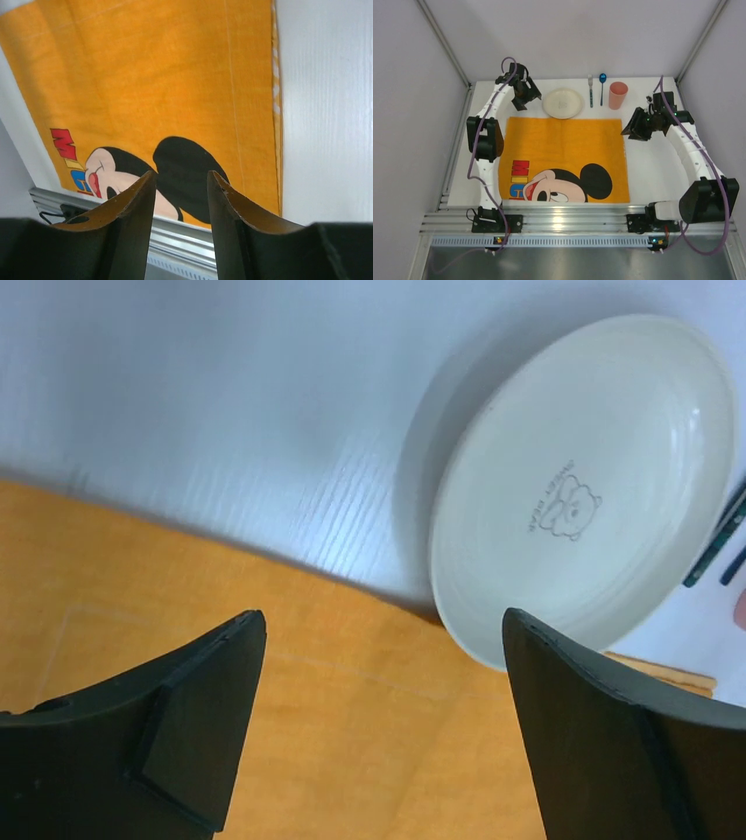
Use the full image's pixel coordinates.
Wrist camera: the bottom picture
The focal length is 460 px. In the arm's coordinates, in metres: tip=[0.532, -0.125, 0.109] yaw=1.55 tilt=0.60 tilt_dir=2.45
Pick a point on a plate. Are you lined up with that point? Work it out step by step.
Plate: pixel (583, 502)
Going straight down, the gripper lands at: (319, 541)
Gap right in the picture ~ 0.156 m
Gap up in the picture ~ 0.002 m
Picture right, in the arm's axes = (cos(yaw), sin(yaw)) = (cos(1.55), sin(1.55)) = (0.021, 1.000)
Picture up, in the arm's axes = (-sin(yaw), cos(yaw)) = (-1.000, 0.021)
Move = gap right * picture right + gap up * picture up = 0.156 * (0.021, 1.000) + 0.002 * (-1.000, 0.021) = (0.001, 0.156) m
Target = tip + move = (0.532, -0.125) + (0.001, 0.156) = (0.533, 0.031) m
Distance to move = sqrt(0.001**2 + 0.156**2) = 0.156 m
Lined up (within 0.02 m)? 0.156 >= 0.02, so no
